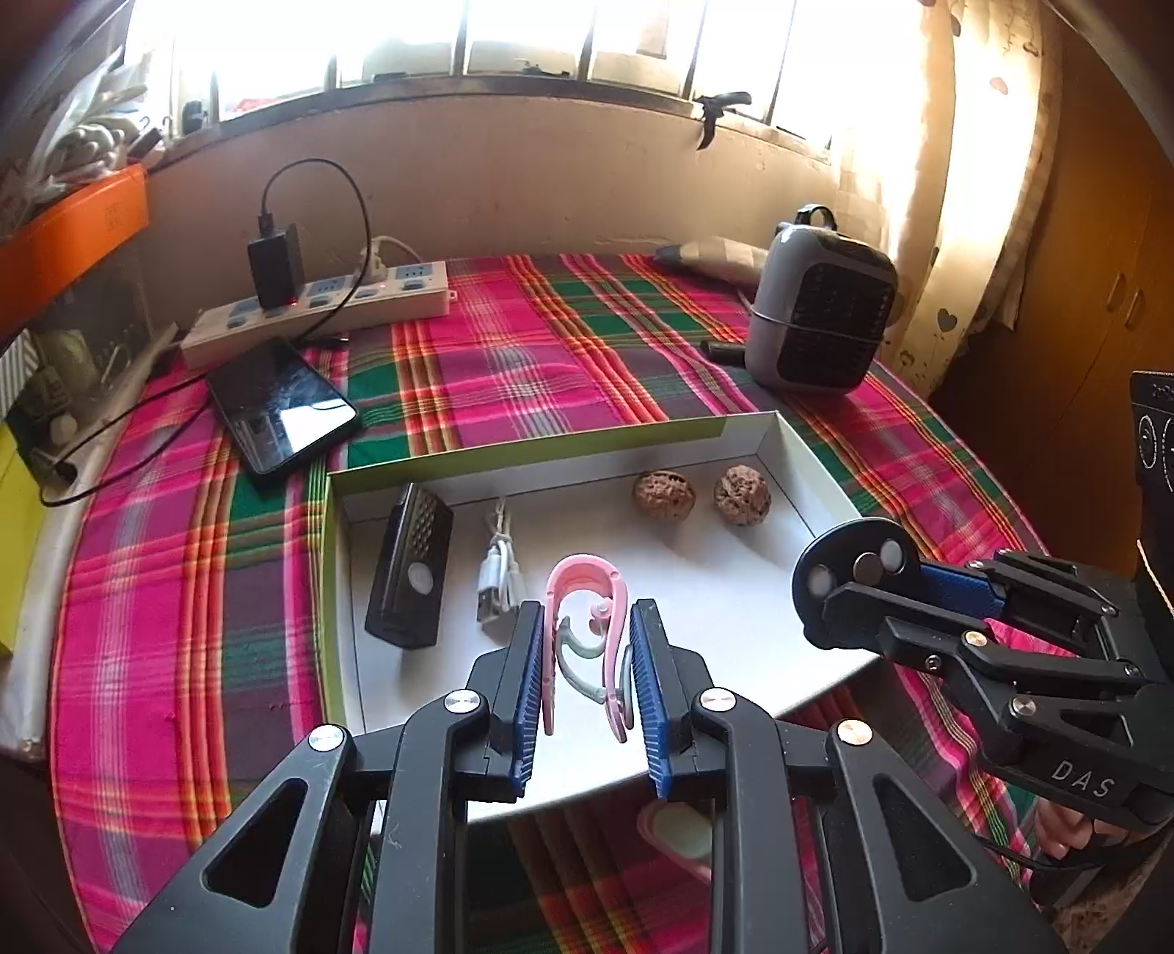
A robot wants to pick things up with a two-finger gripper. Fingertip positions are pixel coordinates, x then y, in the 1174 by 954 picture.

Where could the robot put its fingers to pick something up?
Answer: [[528, 813], [652, 762]]

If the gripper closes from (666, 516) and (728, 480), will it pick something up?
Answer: No

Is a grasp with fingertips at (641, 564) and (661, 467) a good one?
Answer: No

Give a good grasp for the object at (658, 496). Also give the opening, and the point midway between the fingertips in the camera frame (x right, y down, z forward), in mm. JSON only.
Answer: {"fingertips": [[616, 498], [696, 526]], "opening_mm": 42, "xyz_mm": [35, 7, 223]}

